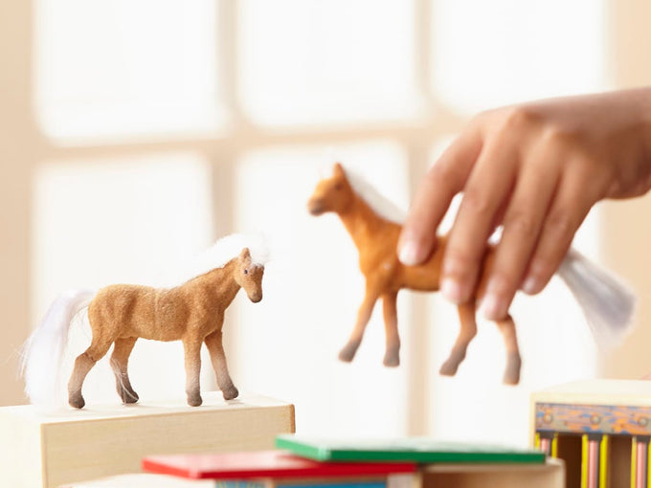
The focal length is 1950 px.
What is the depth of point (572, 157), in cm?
81.3
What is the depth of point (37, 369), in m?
0.969
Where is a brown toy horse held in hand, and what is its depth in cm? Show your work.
Pixel: (425, 278)
Edges: (310, 212), (620, 333)
Size in pixels = sqrt((620 - 310)^2 + (333 - 212)^2) = 333 px
Real size ≈ 14.0 cm
Distance from the camera = focal length * real size / size in pixels = 1950 * 14.0 / 333 = 82.0 cm
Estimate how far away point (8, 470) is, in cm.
93.4
